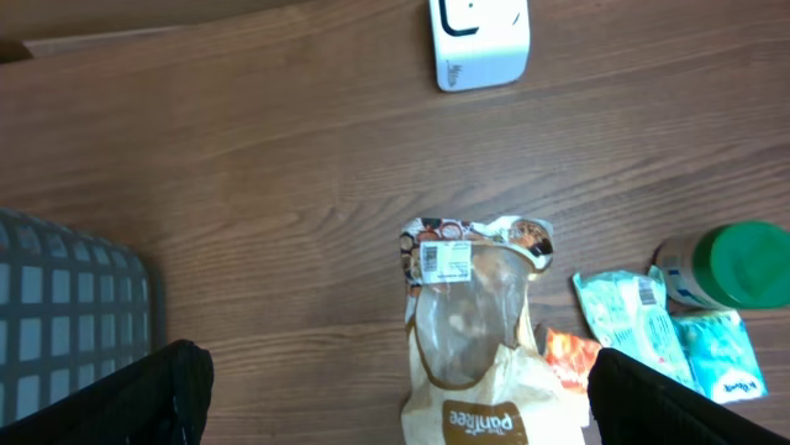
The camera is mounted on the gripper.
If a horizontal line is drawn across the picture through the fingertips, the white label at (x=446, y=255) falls above it.
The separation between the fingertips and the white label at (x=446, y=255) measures 281 mm.
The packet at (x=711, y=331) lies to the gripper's right.
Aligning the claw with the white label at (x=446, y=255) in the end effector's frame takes 46 mm right and 118 mm down.
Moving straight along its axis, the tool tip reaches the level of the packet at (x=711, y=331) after 189 mm.
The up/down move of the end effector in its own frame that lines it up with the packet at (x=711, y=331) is 156 mm down.
